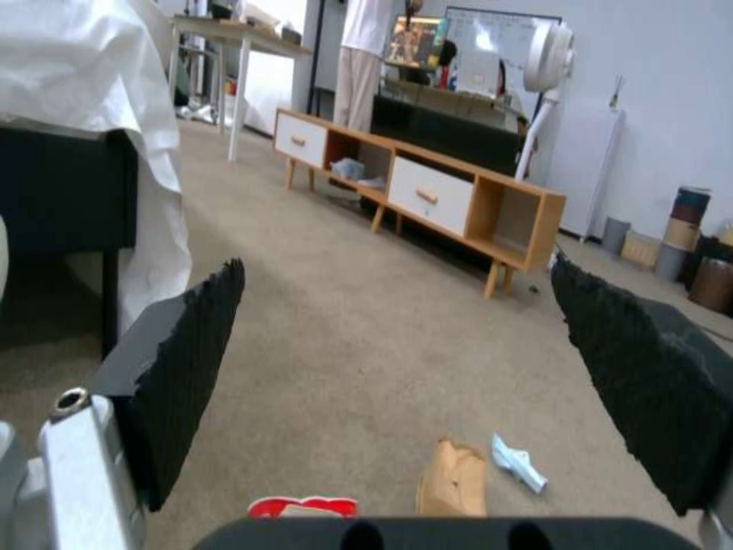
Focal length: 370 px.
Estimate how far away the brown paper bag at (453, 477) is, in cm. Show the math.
Real size ≈ 10.4 cm
Edge pixels: (421, 477), (485, 477)
Size in the image = 485 - 421 = 64 px
Distance = focal length * real size / size in the image = 370 * 10.4 / 64 = 60.1 cm
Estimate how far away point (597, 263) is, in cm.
307.4
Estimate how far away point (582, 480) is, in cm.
80.3
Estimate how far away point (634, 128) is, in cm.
379.0
